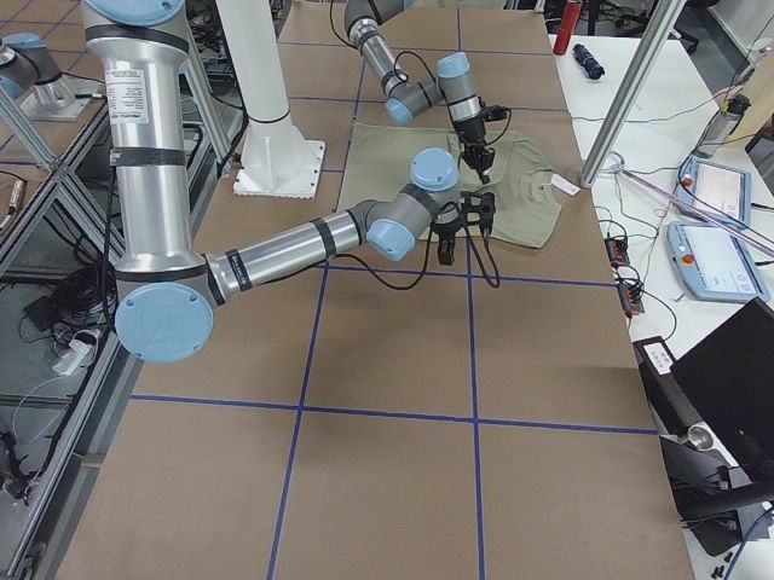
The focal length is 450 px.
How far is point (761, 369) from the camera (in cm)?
79.5
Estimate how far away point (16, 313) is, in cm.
199.3
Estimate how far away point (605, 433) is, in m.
0.989
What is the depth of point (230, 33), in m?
1.073
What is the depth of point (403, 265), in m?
1.258
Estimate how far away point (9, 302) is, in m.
2.044
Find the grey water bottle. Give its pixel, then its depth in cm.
(725, 122), 156.9 cm
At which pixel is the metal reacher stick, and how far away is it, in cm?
(689, 206), 149.4 cm
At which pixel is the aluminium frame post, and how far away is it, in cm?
(663, 19), 102.1 cm
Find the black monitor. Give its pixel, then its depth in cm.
(728, 376), 86.5 cm
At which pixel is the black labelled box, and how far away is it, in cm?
(675, 416), 106.5 cm
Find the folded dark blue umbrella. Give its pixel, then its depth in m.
(583, 57), 2.040 m
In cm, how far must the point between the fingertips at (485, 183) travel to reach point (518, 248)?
21.6
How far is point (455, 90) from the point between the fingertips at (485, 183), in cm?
25.9
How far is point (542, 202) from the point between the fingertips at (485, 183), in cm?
26.5
